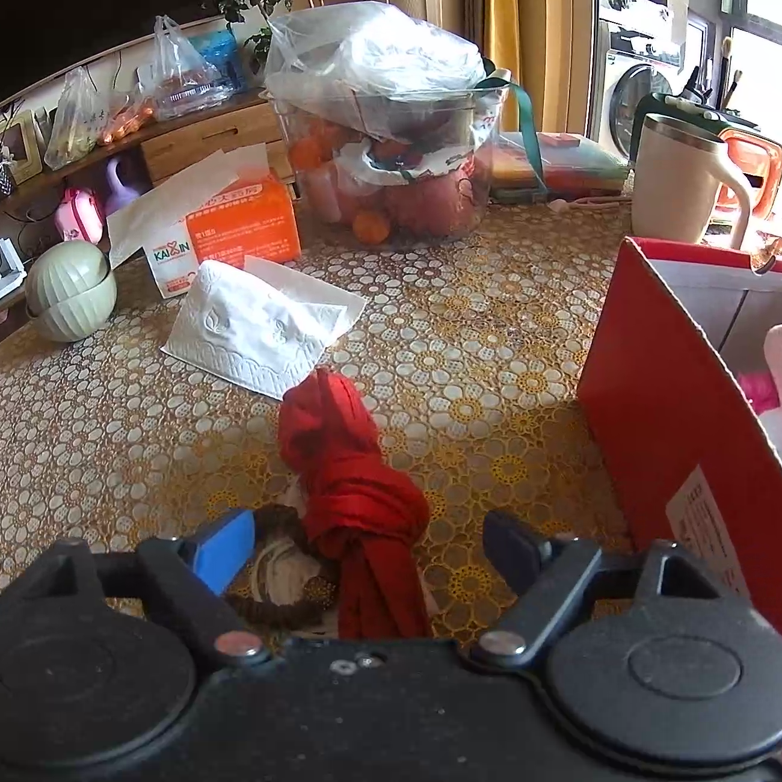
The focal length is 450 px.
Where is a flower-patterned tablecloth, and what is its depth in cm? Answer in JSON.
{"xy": [81, 458], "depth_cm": 24.7}
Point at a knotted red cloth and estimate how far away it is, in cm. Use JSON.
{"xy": [340, 458], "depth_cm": 17.9}
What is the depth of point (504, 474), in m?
0.218
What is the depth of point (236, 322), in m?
0.293
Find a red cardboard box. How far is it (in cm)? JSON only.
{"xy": [665, 434], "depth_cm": 15.0}
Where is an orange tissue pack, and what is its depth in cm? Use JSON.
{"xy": [237, 226], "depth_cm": 32.3}
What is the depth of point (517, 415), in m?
0.242
